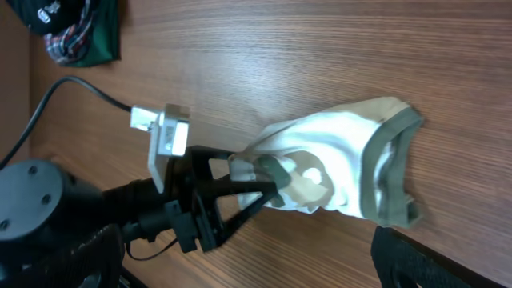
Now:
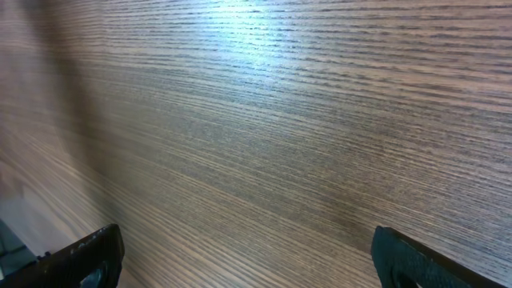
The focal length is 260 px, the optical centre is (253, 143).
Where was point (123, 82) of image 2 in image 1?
[207, 132]
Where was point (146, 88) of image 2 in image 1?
[223, 138]
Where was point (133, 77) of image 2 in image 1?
[215, 130]
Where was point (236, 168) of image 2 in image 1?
hidden
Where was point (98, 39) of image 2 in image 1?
[193, 105]
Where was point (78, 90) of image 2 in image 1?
hidden
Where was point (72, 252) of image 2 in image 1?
on the gripper
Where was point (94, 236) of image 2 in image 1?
on the gripper
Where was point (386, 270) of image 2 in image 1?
on the gripper
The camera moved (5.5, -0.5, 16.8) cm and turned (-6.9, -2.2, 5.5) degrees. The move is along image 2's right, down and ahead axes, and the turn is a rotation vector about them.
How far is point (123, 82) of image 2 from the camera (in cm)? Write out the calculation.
In image 1: (207, 132)
Lens distortion: small
With the camera's turn undone = (207, 132) rotated by (6.9, 2.2, -5.5) degrees = (214, 105)
Disparity in x = 214 - 123 = 91 px
Pixels from centre = 214 - 253 = -39 px
Depth = (focal length × move right - pixels from centre × move ahead) / disparity = (260 × 5.5 - (-39) × 16.8) / 91 = (1430 - (-655.2)) / 91 = 2085.2 / 91 = 22.9 cm
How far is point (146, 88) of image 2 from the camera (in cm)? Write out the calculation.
In image 1: (223, 138)
Lens distortion: small
With the camera's turn undone = (223, 138) rotated by (6.9, 2.2, -5.5) degrees = (231, 109)
Disparity in x = 231 - 146 = 85 px
Pixels from centre = 231 - 253 = -22 px
Depth = (focal length × move right - pixels from centre × move ahead) / disparity = (260 × 5.5 - (-22) × 16.8) / 85 = (1430 - (-369.6)) / 85 = 1799.6 / 85 = 21.2 cm
